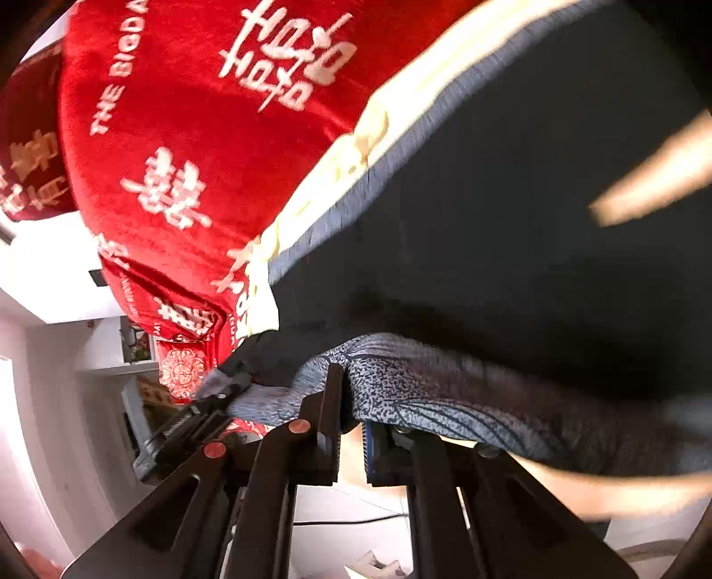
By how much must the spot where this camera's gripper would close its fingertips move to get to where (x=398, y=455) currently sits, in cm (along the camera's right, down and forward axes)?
(1.4, 1.1, -5.5)

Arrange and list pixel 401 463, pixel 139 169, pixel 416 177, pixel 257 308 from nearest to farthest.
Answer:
1. pixel 401 463
2. pixel 416 177
3. pixel 139 169
4. pixel 257 308

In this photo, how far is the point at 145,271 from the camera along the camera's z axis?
0.709 m

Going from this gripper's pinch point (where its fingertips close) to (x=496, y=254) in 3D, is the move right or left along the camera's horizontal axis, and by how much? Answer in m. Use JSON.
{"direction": "right", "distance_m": 0.102}

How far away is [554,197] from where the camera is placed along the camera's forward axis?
0.429 feet

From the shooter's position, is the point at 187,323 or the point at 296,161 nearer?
the point at 296,161

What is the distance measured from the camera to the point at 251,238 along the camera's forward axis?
55.6cm

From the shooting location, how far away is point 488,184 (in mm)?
172

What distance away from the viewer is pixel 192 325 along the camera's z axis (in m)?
1.178

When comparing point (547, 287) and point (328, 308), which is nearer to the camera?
point (547, 287)

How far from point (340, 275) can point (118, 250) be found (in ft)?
2.342

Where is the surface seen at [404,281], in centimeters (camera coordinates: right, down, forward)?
(5.1, -2.0, 25.1)

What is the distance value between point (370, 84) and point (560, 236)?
0.276 m

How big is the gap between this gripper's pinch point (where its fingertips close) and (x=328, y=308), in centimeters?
22.9

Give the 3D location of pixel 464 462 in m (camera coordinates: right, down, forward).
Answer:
(0.034, 0.047, 0.065)

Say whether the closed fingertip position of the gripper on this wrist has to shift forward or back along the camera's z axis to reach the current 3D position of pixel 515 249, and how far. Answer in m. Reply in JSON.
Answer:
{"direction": "forward", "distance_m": 0.030}

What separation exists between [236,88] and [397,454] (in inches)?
16.18

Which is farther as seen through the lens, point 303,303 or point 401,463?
point 303,303

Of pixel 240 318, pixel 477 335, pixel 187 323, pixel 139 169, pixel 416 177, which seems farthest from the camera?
pixel 187 323

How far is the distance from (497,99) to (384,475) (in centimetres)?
25.5

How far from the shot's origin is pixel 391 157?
0.270 meters

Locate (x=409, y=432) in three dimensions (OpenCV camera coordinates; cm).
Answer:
(1.9, 4.2, 8.0)

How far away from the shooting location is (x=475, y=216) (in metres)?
0.184

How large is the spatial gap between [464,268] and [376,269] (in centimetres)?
11.0

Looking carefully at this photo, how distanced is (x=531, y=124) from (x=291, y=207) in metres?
0.404

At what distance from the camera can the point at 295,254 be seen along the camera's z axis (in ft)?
1.408

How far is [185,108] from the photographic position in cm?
26.3
